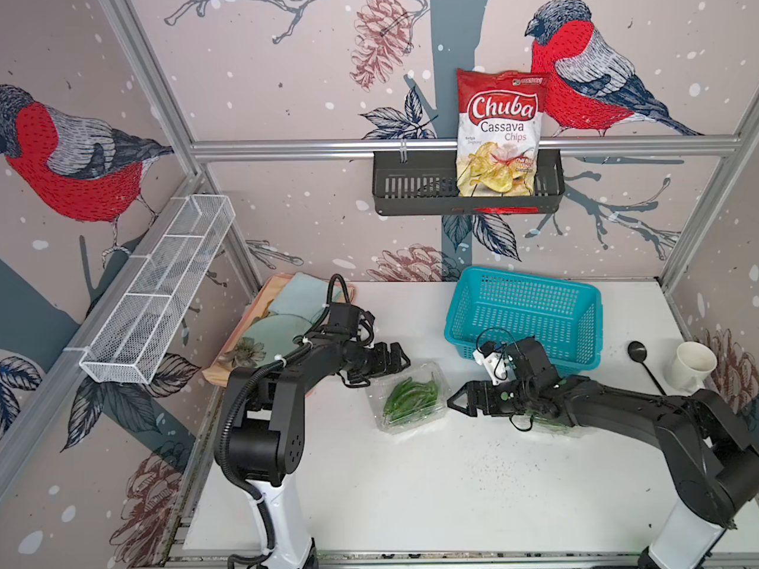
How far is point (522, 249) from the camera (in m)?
1.195
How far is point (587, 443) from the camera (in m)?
0.919
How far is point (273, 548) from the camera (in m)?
0.596
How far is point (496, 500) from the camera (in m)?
0.853
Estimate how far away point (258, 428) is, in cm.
53.1
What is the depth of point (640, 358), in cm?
105.6
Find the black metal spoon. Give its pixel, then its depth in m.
(635, 349), 1.054 m
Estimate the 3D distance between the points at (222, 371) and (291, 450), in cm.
58.7
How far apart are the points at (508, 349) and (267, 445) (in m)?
0.422
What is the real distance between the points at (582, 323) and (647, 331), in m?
0.171
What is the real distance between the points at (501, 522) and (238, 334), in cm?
77.1
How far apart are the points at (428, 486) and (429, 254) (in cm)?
62.0
